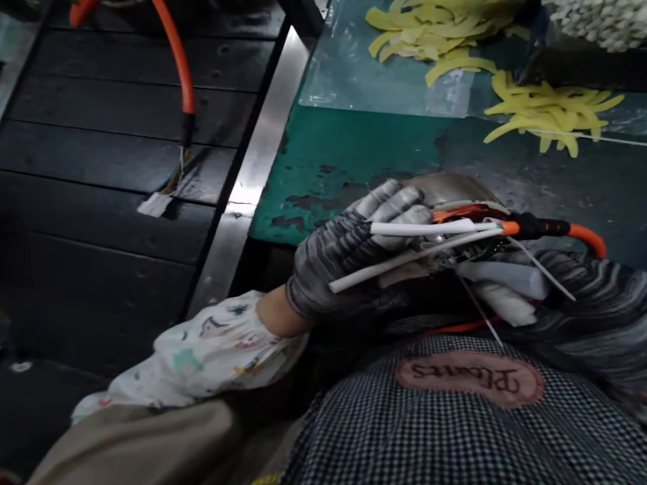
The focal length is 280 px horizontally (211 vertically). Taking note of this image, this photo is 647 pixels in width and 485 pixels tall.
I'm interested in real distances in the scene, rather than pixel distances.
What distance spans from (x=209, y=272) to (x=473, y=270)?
1.024 feet

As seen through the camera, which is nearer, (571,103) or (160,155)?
(571,103)

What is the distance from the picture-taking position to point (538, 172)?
249mm

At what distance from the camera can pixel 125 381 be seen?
0.303 metres

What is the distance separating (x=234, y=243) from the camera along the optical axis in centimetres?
36.9

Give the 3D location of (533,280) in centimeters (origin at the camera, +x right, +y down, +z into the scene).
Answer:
(13.3, 3.3, 15.5)

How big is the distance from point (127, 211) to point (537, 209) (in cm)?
51.5

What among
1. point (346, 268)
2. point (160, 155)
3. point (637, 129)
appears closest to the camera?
point (346, 268)

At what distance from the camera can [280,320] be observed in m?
0.252

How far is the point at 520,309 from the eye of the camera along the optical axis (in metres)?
0.162

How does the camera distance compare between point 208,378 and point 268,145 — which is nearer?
point 208,378

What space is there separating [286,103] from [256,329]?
343 millimetres

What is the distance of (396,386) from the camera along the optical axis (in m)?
0.228

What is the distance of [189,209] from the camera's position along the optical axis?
15.64 inches

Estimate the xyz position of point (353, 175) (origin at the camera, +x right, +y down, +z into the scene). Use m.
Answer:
(0.037, -0.105, 0.318)

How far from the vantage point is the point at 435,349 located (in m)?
0.287

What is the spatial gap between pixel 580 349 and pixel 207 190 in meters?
0.426

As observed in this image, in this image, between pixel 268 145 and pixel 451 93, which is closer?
pixel 451 93

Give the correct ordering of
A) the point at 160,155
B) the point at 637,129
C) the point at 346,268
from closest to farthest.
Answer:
the point at 346,268, the point at 637,129, the point at 160,155

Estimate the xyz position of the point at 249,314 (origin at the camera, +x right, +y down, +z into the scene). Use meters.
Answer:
(-0.062, 0.085, 0.271)

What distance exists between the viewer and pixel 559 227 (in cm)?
14.0

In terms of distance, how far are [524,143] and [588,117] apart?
72 millimetres

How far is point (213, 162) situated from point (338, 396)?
37.1 cm
